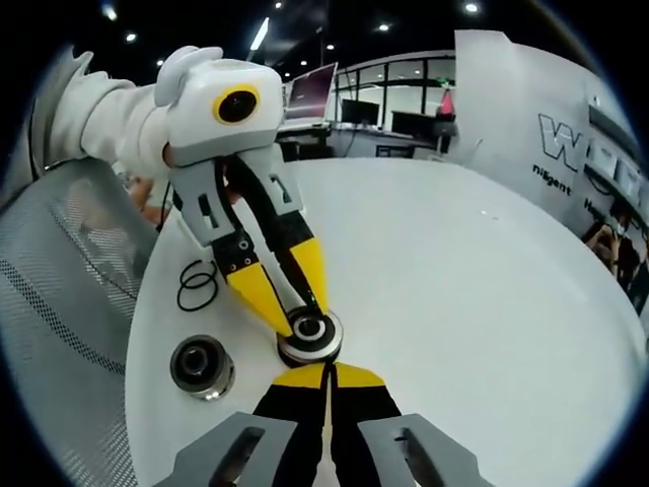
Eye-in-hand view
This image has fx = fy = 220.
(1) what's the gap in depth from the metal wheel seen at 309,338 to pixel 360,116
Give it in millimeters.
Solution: about 2112 millimeters
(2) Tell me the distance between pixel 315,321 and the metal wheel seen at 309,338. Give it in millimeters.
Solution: about 12 millimeters
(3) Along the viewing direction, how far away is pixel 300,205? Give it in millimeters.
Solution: about 140 millimeters
